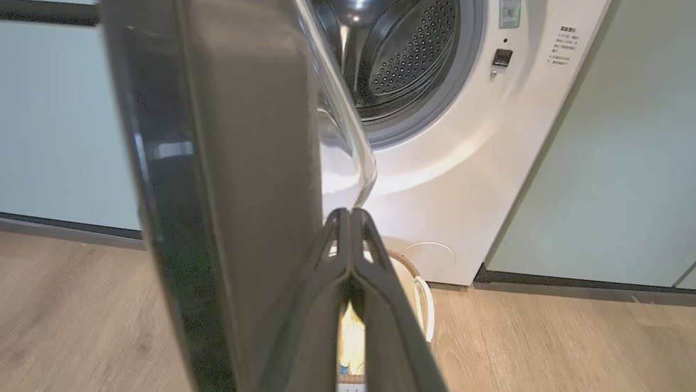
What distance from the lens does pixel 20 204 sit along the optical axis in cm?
65.6

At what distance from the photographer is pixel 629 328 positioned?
28.26 inches

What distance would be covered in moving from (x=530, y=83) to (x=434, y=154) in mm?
165

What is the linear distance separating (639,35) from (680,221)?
38.3cm

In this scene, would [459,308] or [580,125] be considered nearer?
[580,125]

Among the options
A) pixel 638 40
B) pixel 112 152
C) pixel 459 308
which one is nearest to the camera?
pixel 638 40

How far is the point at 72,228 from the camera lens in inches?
28.88

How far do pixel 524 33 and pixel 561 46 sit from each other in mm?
47

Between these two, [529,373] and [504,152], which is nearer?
[504,152]

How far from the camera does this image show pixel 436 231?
626 millimetres

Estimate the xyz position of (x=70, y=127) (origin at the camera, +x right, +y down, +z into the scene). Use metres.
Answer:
(-0.437, -0.108, 0.536)

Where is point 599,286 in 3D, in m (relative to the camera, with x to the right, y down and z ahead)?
(0.523, 0.188, 0.719)

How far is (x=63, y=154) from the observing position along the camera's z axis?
1.877 ft

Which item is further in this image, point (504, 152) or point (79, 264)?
point (79, 264)

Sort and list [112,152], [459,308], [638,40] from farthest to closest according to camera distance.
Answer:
1. [459,308]
2. [112,152]
3. [638,40]

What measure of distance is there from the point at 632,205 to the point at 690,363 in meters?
0.38

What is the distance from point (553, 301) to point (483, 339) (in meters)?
0.21

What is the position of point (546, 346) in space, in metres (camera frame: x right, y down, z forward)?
(0.375, 0.284, 0.665)

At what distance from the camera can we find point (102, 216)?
2.172 feet

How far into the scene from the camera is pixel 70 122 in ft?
1.74

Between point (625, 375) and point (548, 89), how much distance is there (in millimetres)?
561

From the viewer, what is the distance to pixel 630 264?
2.167ft

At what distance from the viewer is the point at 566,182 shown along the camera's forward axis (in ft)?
1.78
